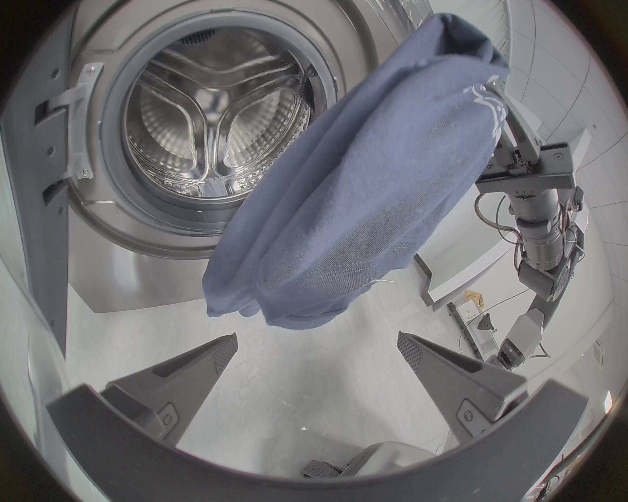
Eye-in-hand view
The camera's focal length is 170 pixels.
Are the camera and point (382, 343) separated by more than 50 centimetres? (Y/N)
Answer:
Y
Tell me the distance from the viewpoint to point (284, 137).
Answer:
51.8 centimetres
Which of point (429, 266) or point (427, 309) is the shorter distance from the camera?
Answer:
point (427, 309)
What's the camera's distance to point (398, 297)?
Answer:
131.7 centimetres
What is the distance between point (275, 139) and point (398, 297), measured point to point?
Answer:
141.1 centimetres
